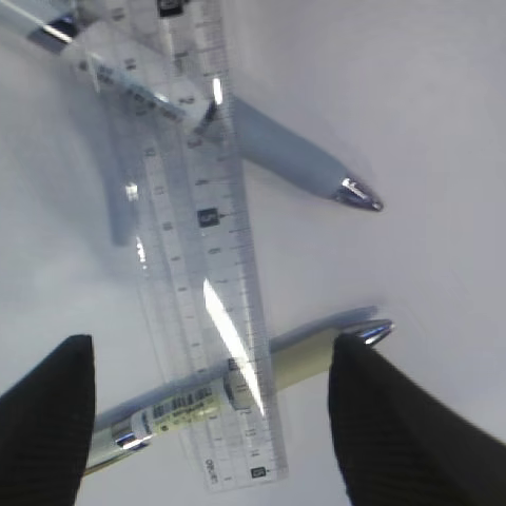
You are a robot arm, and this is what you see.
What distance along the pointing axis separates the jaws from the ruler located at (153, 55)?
1.7 cm

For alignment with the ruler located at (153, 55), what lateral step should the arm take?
left by 1.3 cm

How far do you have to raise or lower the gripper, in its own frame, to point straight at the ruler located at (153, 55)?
up by 6.9 cm

